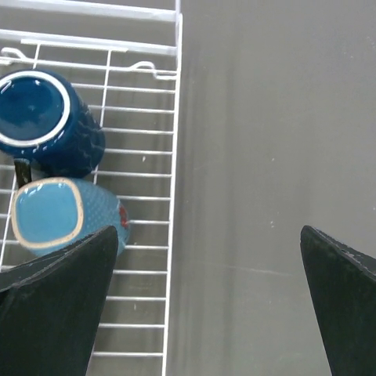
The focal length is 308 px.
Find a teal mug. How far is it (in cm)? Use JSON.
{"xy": [55, 215], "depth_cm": 22.1}
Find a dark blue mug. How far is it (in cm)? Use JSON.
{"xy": [36, 117], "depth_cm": 26.0}
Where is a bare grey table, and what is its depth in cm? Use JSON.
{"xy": [319, 157], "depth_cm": 41.6}
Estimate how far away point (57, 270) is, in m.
0.091
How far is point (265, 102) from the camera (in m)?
0.427
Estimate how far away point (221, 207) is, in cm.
38.7
